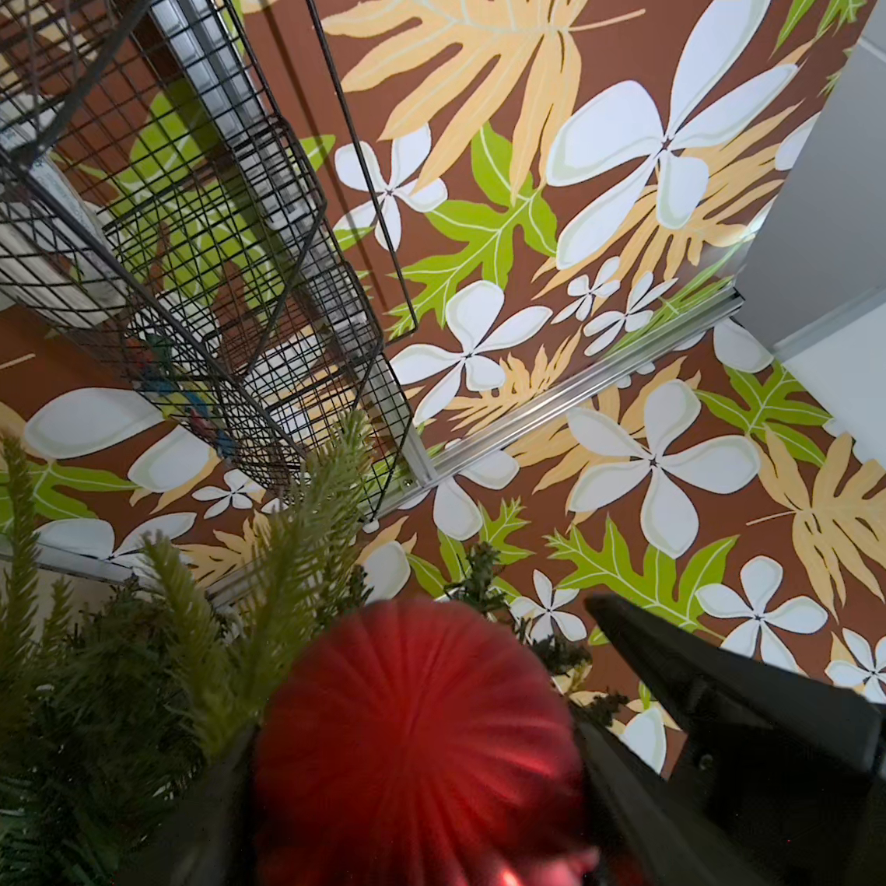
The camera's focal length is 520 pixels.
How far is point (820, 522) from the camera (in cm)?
69.8
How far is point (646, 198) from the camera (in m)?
0.550
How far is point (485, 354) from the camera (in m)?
0.654
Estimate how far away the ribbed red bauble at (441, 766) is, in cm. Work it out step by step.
Actual span ~ 4.7 cm
Opposite edges: (255, 766), (581, 766)
Apparent span = 581 - 255 = 326 px
Depth = focal length * actual span / apparent span = 520 * 4.7 / 326 = 7.5 cm
